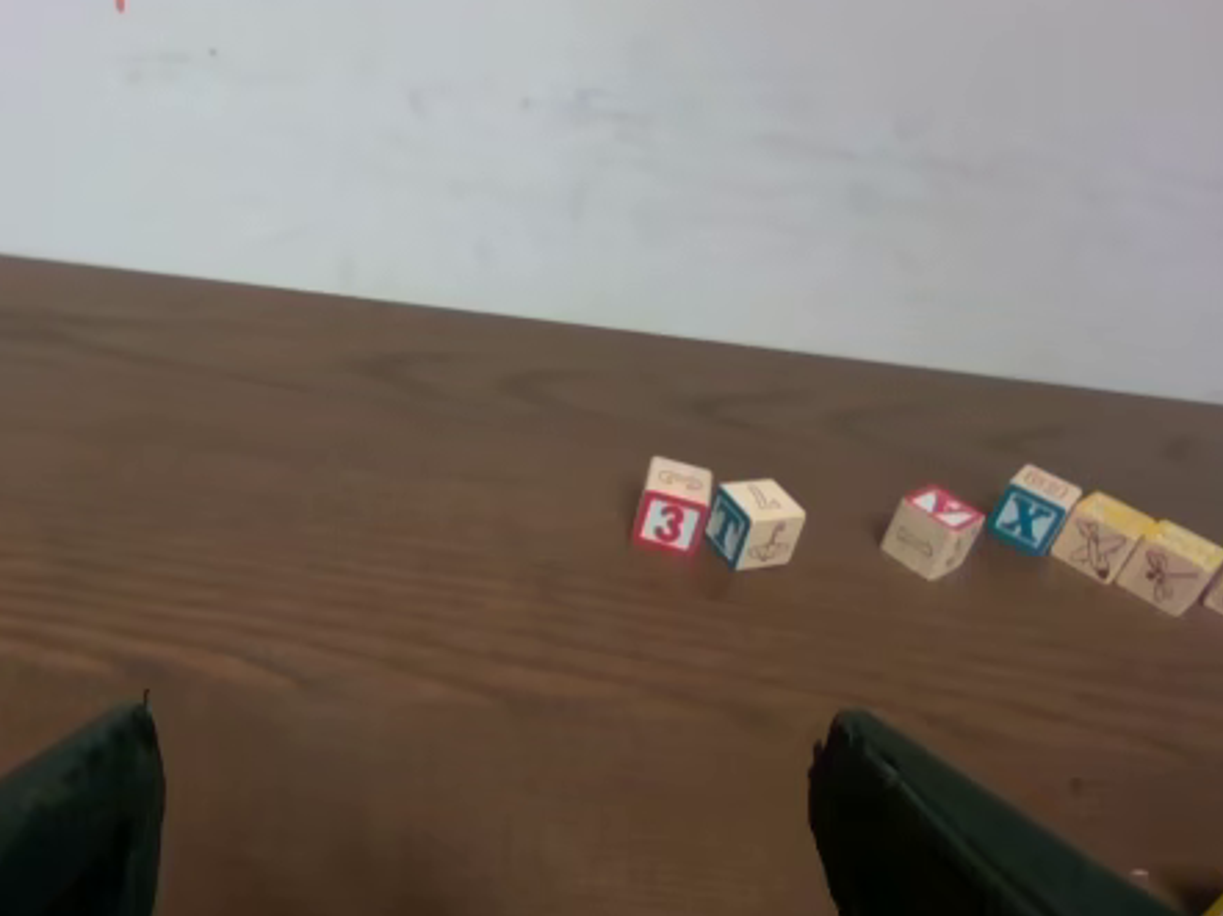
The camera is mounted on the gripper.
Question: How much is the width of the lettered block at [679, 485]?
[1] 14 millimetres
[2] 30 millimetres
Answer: 2

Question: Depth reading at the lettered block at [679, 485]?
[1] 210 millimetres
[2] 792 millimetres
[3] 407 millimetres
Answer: 3

